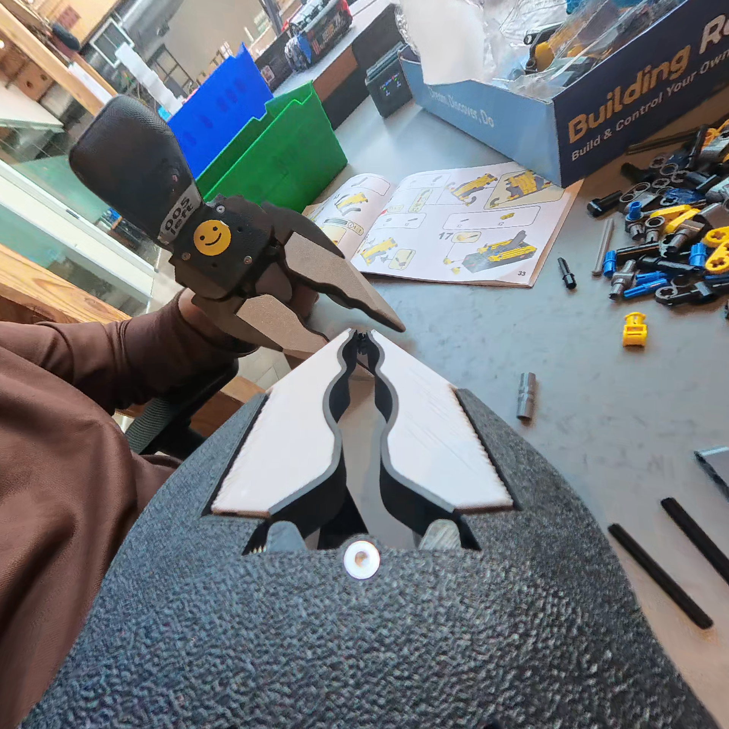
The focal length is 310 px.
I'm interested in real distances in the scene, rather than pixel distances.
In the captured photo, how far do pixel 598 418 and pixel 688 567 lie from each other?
0.055 meters

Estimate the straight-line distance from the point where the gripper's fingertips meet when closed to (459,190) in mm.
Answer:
198

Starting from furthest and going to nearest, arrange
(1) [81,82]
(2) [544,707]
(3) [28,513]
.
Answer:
1. (1) [81,82]
2. (3) [28,513]
3. (2) [544,707]

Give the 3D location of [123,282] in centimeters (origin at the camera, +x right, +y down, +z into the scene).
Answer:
(-305.2, -104.1, 387.4)

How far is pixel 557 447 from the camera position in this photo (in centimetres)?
13.8

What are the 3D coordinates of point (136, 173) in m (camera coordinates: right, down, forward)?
(-0.101, -0.085, 0.136)

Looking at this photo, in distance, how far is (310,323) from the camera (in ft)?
0.988

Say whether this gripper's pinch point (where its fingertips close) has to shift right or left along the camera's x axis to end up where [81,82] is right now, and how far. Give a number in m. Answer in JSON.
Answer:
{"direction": "left", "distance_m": 3.182}

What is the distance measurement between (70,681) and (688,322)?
0.214 metres

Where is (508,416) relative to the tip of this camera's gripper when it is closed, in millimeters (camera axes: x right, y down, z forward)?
(74, 41, 4)

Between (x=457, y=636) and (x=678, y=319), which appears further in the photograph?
(x=678, y=319)

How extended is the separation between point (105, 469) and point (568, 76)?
438 mm

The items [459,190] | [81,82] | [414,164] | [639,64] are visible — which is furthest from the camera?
[81,82]

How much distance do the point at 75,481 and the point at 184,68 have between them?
259.87 inches

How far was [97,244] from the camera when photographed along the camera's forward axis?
399.7cm

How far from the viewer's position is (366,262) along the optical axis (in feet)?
0.923

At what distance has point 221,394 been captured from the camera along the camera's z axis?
0.891 meters

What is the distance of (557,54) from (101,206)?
601.6 cm

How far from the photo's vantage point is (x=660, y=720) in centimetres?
3.7

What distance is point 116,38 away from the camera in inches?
168.32

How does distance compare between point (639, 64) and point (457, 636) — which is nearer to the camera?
point (457, 636)

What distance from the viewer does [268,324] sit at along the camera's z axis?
0.206 m

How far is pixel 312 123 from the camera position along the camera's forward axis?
408 mm

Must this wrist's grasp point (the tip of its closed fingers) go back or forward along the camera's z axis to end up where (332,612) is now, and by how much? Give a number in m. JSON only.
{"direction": "back", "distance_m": 0.107}

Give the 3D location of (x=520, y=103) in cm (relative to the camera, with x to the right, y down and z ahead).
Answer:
(10.0, -16.8, 19.6)

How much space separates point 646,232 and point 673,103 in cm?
9.6

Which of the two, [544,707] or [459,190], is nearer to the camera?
[544,707]
